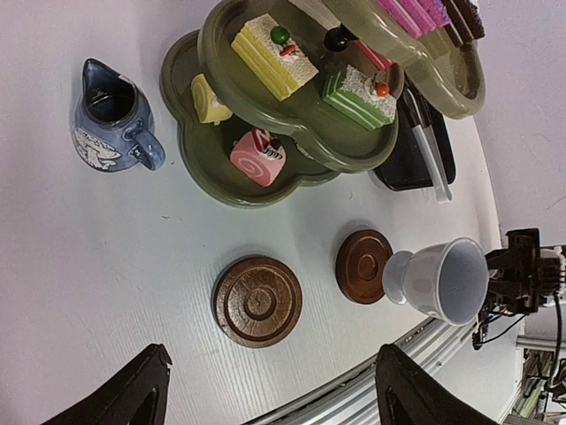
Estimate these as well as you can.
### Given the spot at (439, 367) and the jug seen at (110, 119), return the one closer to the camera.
jug seen at (110, 119)

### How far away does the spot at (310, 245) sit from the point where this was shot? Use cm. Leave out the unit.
39

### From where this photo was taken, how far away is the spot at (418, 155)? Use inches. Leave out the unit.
21

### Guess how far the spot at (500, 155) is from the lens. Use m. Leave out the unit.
0.67

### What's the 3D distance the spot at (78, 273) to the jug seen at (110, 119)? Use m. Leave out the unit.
0.16

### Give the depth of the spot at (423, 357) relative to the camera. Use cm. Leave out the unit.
45

